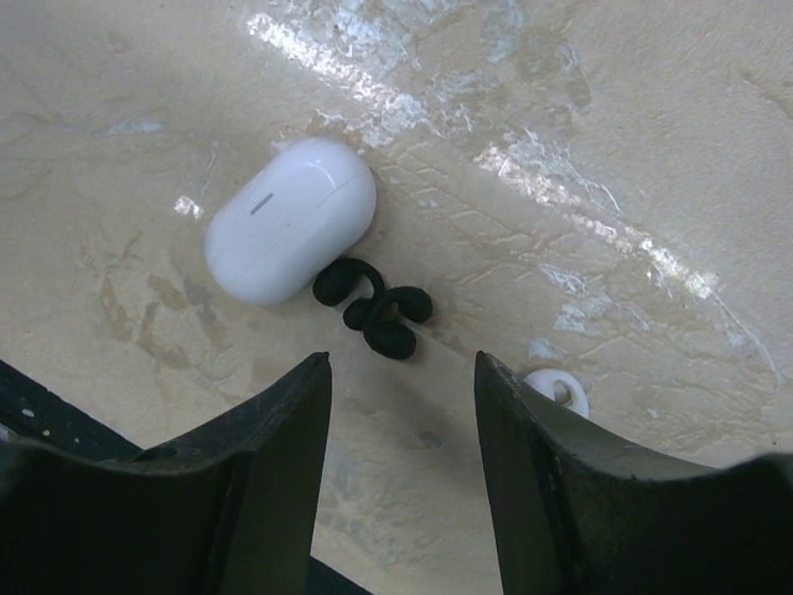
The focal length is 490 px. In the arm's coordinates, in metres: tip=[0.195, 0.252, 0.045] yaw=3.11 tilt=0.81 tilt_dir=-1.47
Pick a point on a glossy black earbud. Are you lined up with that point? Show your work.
Glossy black earbud: pixel (389, 337)
Where the gripper would land if it went straight down: (413, 349)
Error right in the image ≈ -0.008 m
Error up in the image ≈ 0.005 m
Image right, in the arm's axes = (cos(yaw), sin(yaw)) = (cos(3.11), sin(3.11)) = (-1.000, 0.032)
Image up, in the arm's axes = (-sin(yaw), cos(yaw)) = (-0.032, -1.000)
Move = error right · image right + error up · image up = -0.008 · (-1.000, 0.032) + 0.005 · (-0.032, -1.000) = (0.008, -0.005) m
New position = tip + move = (0.195, 0.252) + (0.008, -0.005) = (0.203, 0.247) m
Distance to move = √(0.008² + (-0.005)²) = 0.009 m
Lined up (within 0.02 m)? 0.009 < 0.02, so yes
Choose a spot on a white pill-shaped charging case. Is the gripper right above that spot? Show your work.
White pill-shaped charging case: pixel (295, 217)
Where the gripper would land if it went straight down: (413, 349)
Error right in the image ≈ -0.035 m
Error up in the image ≈ 0.046 m
Image right, in the arm's axes = (cos(yaw), sin(yaw)) = (cos(3.11), sin(3.11)) = (-1.000, 0.032)
Image up, in the arm's axes = (-sin(yaw), cos(yaw)) = (-0.032, -1.000)
Move = error right · image right + error up · image up = -0.035 · (-1.000, 0.032) + 0.046 · (-0.032, -1.000) = (0.034, -0.047) m
New position = tip + move = (0.195, 0.252) + (0.034, -0.047) = (0.229, 0.205) m
Distance to move = √(0.034² + (-0.047)²) = 0.058 m
Lined up (within 0.02 m)? 0.058 ≥ 0.02, so no
